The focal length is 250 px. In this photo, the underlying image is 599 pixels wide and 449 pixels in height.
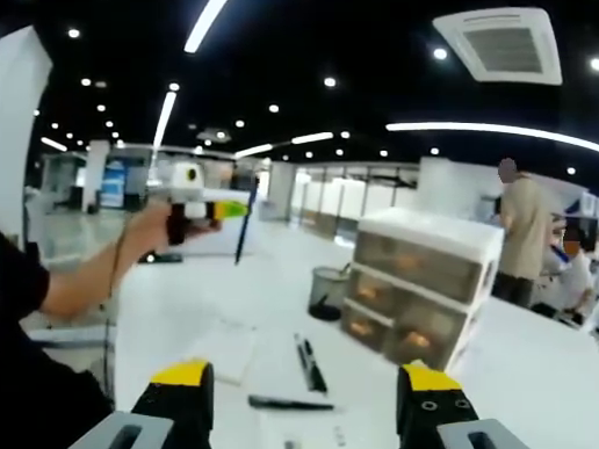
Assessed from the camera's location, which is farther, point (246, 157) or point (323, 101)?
point (246, 157)

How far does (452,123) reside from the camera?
2816mm

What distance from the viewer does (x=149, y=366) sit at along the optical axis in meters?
0.250

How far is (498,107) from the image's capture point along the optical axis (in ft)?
7.013

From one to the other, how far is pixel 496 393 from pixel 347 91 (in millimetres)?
3632

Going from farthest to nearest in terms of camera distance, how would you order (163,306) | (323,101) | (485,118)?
(323,101) > (485,118) > (163,306)

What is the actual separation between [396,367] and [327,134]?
4.900 metres

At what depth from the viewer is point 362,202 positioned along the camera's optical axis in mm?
5046

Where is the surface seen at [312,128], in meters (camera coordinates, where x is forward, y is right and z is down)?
(4.617, 0.246, -1.914)

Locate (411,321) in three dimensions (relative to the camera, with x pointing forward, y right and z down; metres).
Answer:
(0.313, 0.164, 0.139)

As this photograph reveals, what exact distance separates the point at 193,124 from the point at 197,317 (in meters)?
5.391

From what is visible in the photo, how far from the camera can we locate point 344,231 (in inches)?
199.59

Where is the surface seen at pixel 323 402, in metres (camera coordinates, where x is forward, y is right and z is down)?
(0.245, 0.028, 0.217)

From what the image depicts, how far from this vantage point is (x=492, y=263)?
296 mm

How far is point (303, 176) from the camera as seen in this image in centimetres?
510.4

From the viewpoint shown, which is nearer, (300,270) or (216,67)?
(300,270)

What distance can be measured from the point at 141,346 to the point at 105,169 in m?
6.356

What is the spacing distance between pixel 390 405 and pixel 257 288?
0.444 m

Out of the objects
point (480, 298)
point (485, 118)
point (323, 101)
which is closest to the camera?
point (480, 298)

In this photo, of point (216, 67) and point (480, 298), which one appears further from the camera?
point (216, 67)

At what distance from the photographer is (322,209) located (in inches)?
201.62

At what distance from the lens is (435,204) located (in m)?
4.492

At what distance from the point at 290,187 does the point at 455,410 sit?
5.136m
